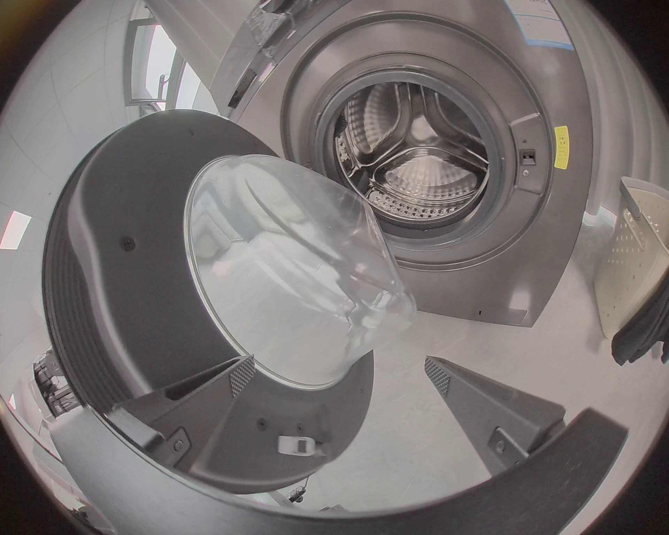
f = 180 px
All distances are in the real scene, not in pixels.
the spot at pixel [266, 116] / the spot at pixel [385, 222] distance: 351 mm.
the spot at pixel [437, 395] distance to camera: 387 mm.
distance from camera to the spot at pixel [493, 247]: 263 mm.
larger camera distance the spot at pixel [385, 222] or the spot at pixel [266, 116]: The spot at pixel [385, 222].
front-most of the spot at pixel [378, 210], the spot at pixel [401, 171]: The spot at pixel [378, 210].
